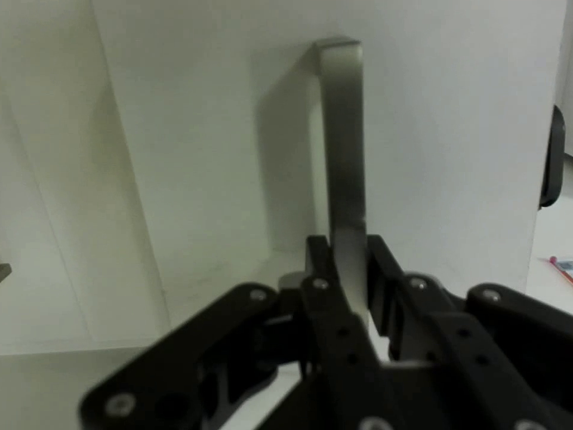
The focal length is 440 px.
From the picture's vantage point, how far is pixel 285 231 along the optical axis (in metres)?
0.200

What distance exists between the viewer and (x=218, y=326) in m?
0.105

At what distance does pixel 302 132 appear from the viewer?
183mm

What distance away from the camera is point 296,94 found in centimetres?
17.7

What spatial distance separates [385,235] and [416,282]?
0.069 m

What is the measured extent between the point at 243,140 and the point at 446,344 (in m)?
0.120

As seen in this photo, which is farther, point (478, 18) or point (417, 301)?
point (478, 18)

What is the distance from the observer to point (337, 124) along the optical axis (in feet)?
0.466

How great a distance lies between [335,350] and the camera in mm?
92

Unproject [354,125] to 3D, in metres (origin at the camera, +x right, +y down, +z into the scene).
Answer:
(0.022, -0.029, 0.141)

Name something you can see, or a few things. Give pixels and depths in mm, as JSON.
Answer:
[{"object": "metal bar handle", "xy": [343, 131], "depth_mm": 142}]

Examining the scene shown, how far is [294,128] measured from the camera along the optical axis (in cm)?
18.2

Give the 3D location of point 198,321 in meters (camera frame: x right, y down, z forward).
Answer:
(-0.022, 0.026, 0.108)

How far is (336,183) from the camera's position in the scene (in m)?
0.147

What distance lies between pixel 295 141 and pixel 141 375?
0.120m

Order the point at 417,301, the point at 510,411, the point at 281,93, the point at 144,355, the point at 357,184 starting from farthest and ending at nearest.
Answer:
1. the point at 281,93
2. the point at 357,184
3. the point at 417,301
4. the point at 144,355
5. the point at 510,411

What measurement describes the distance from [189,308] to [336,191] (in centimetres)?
11.2

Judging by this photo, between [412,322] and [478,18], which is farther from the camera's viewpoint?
[478,18]
